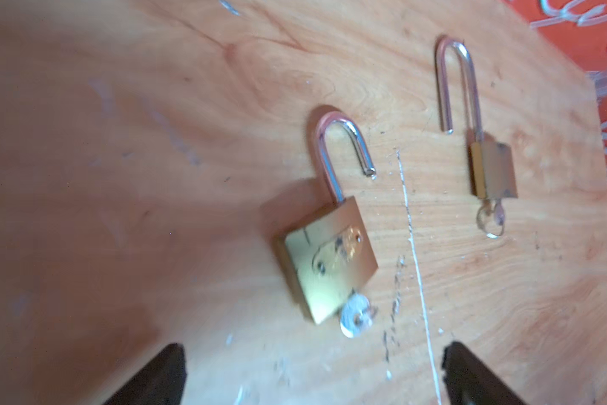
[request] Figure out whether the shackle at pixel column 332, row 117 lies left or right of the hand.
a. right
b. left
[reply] a.
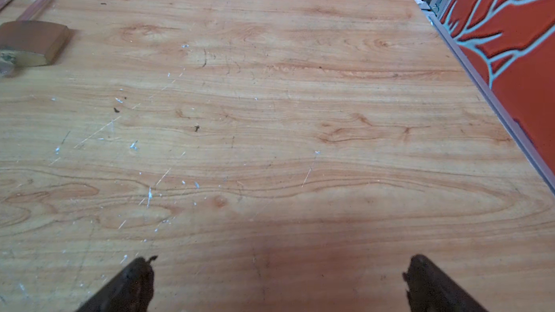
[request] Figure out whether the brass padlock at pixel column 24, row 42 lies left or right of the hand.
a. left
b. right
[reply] a.
